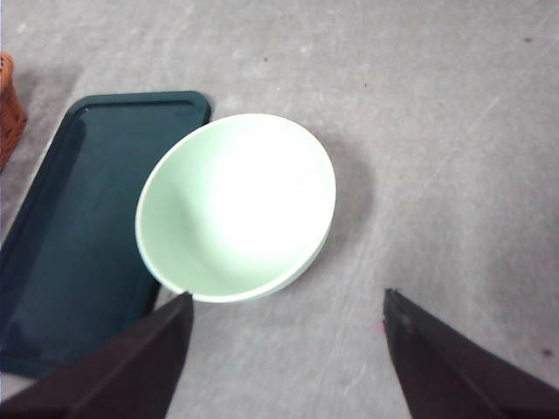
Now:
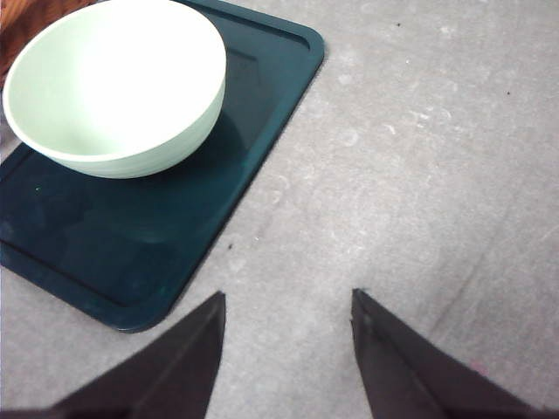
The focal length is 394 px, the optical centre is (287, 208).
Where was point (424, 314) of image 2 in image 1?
[333, 297]
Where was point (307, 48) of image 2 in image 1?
[193, 108]
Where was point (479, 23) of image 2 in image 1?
[331, 32]
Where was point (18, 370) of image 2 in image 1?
out of view
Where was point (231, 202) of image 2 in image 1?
hidden
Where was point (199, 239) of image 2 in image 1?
[140, 299]
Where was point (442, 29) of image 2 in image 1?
[301, 49]
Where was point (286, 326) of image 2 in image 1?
[225, 346]
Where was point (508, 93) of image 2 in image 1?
[366, 85]
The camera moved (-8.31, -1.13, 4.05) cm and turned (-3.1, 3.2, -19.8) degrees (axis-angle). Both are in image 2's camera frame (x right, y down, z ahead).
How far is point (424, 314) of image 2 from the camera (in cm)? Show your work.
Match in image 1: (333, 297)
Lens distortion: small
Corrected for the turn = (333, 297) rotated by (3.1, -3.2, 19.8) degrees = (282, 281)
Parallax in x = 282 - 424 = -142 px
Pixels from centre = 282 - 287 = -5 px
Depth = (focal length * move right - pixels from centre * move ahead) / parallax = (394 * (-8.31) - (-5) * 4.05) / (-142) = (-3274.14 - (-20.25)) / (-142) = -3253.89 / (-142) = 22.9 cm
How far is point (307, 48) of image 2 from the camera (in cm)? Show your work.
Match in image 1: (193, 108)
Lens distortion: small
Corrected for the turn = (193, 108) rotated by (3.1, -3.2, 19.8) degrees = (213, 53)
Parallax in x = 213 - 307 = -94 px
Pixels from centre = 213 - 287 = -74 px
Depth = (focal length * move right - pixels from centre * move ahead) / parallax = (394 * (-8.31) - (-74) * 4.05) / (-94) = (-3274.14 - (-299.7)) / (-94) = -2974.44 / (-94) = 31.6 cm
